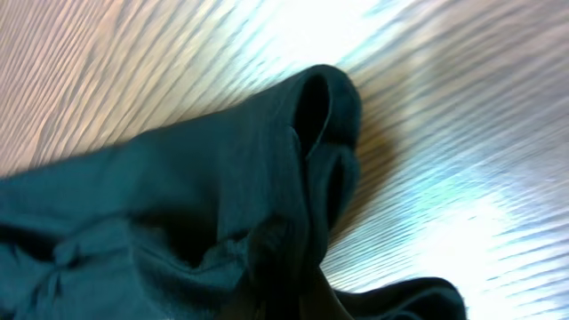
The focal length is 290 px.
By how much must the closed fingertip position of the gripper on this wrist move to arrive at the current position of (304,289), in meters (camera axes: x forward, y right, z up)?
(-0.030, 0.005, 0.005)

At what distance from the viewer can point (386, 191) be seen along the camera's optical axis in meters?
0.199

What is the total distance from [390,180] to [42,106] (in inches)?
12.39

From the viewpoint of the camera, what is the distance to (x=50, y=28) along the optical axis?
0.762 ft

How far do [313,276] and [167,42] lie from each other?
0.198 metres

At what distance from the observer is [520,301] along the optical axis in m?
0.200

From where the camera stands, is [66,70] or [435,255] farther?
[66,70]

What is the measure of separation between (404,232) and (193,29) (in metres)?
0.206

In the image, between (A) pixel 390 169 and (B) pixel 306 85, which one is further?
(A) pixel 390 169

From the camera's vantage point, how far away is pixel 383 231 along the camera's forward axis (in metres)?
0.212

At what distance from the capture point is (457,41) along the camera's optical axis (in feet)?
0.510

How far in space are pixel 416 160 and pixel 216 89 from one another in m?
0.146

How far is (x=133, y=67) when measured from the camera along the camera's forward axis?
8.77 inches

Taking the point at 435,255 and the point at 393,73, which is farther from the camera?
the point at 435,255

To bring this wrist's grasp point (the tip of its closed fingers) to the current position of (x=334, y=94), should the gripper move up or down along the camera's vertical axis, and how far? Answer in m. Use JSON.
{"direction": "up", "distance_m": 0.073}

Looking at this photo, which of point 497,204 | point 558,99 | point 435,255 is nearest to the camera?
point 558,99

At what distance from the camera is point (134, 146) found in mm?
247

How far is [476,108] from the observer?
165mm

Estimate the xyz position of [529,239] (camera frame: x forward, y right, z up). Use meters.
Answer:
(0.183, 0.159, -0.052)

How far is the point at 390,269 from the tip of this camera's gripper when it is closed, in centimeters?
16.1

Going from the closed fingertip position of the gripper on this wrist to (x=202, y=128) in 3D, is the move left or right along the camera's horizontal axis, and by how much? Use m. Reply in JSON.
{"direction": "left", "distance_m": 0.060}

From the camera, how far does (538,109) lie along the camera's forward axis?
15.6cm

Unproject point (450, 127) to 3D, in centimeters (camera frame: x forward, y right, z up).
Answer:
(17.2, 10.1, 1.9)

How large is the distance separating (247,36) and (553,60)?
169 mm

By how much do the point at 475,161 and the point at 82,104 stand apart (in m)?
0.309

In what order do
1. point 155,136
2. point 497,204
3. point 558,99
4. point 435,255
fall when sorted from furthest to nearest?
point 155,136
point 435,255
point 497,204
point 558,99

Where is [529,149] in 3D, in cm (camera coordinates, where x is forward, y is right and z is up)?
(16.4, 14.3, 0.5)
